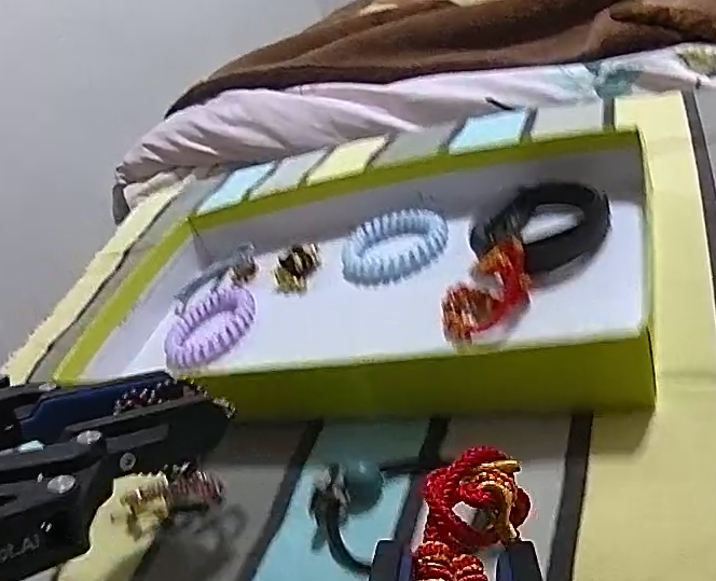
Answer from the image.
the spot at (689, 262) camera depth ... 9.7 inches
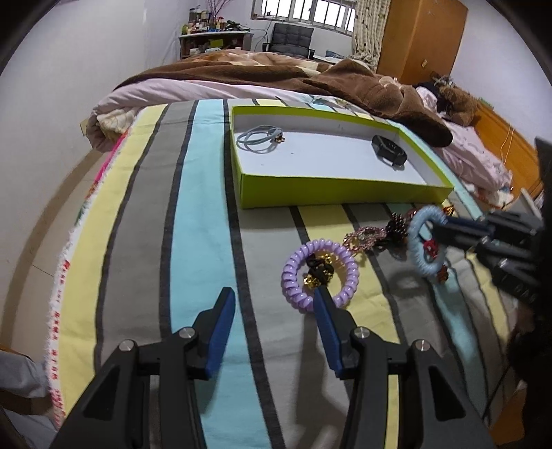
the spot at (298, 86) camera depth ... 21.6 inches
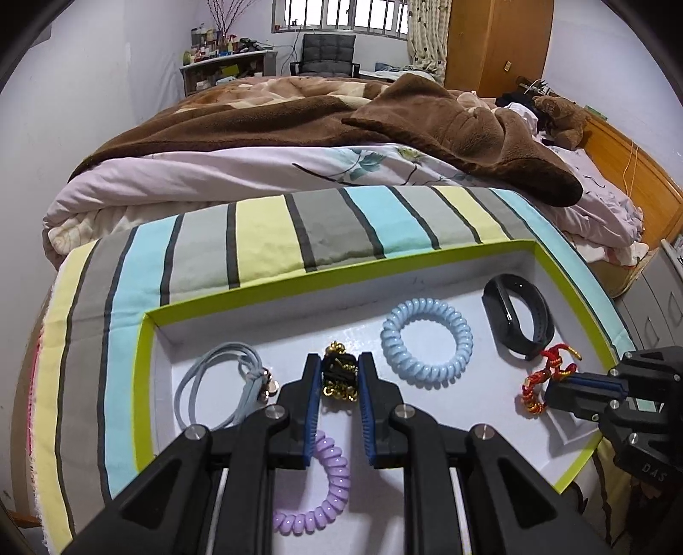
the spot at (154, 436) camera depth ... 3.3 inches
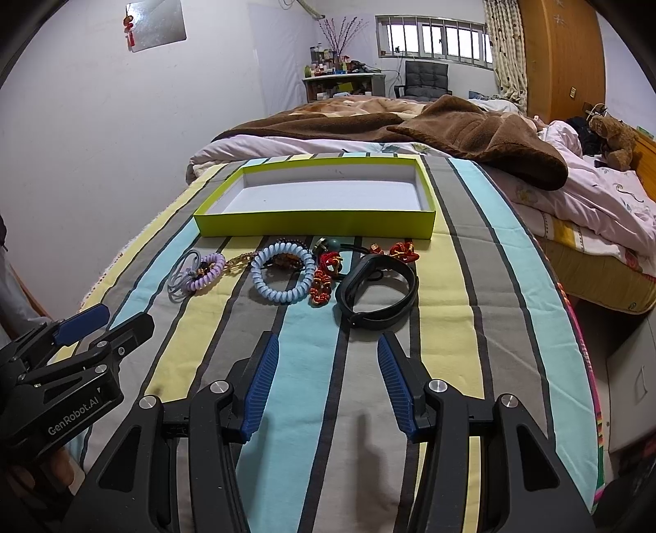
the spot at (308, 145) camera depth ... 24.9 inches
